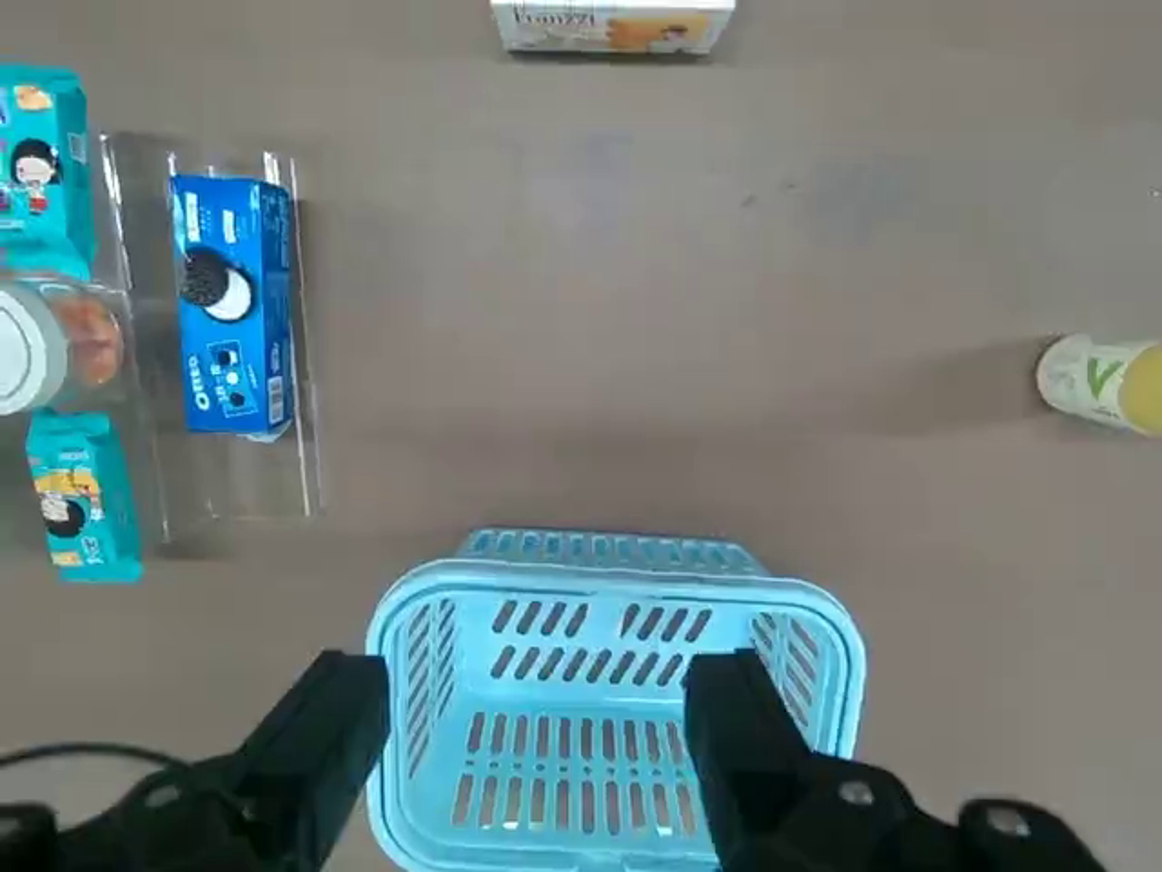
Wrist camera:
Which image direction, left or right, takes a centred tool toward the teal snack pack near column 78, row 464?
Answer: Left
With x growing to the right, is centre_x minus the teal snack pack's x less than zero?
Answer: No
